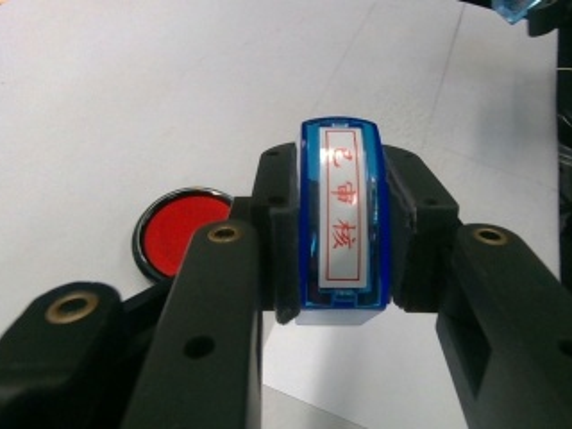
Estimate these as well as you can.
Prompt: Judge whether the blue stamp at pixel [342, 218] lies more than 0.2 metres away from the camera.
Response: No.

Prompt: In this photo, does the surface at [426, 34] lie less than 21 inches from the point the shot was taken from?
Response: Yes.

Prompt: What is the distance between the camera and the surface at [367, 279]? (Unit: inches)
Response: 3.8

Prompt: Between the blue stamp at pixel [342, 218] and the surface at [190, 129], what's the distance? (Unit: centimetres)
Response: 21.9

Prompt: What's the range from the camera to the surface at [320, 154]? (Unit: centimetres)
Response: 10.3

